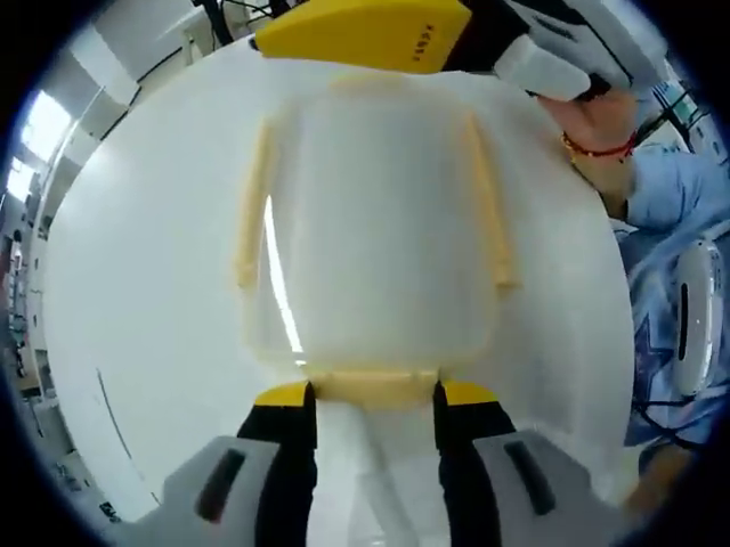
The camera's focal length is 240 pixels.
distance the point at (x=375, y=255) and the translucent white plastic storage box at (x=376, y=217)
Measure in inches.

0.9 in

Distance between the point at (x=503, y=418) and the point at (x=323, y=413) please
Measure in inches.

3.8 in

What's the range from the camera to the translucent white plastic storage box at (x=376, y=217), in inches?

5.4 in

